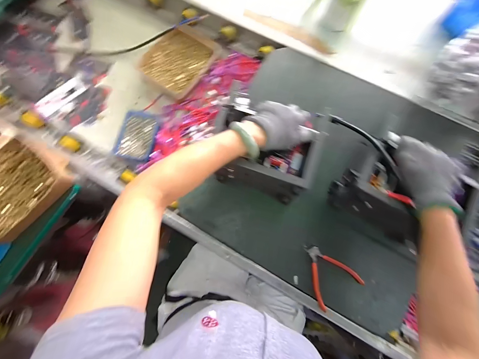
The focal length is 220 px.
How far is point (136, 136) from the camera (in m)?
0.63
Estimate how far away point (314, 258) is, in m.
0.50
